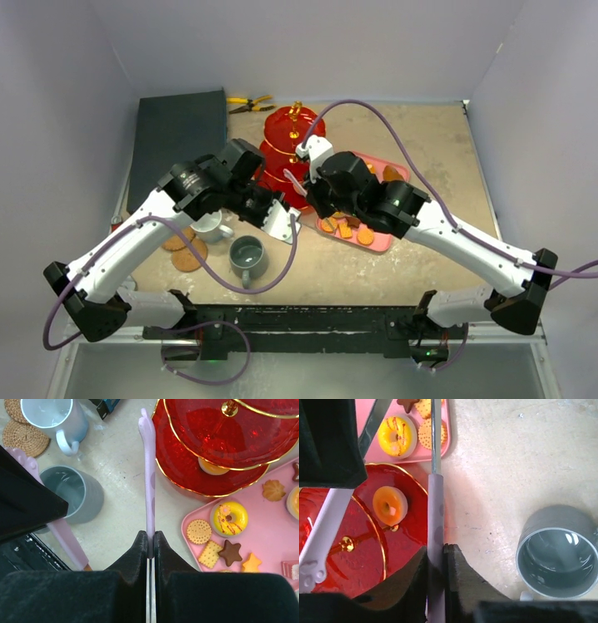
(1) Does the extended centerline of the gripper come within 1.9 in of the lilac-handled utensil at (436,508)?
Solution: yes
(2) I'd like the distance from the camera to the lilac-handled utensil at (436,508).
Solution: 5.3 in
